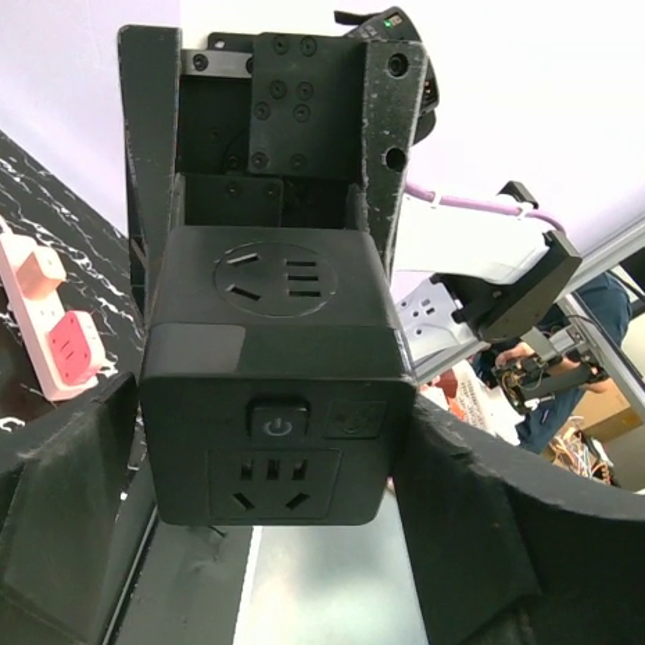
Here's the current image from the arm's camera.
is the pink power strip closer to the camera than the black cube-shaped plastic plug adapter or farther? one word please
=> farther
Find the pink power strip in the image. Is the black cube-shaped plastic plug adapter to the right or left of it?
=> right
